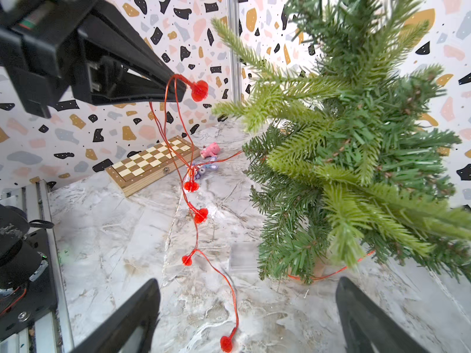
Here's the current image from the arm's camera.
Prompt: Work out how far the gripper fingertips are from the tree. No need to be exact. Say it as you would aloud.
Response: Eleven centimetres.

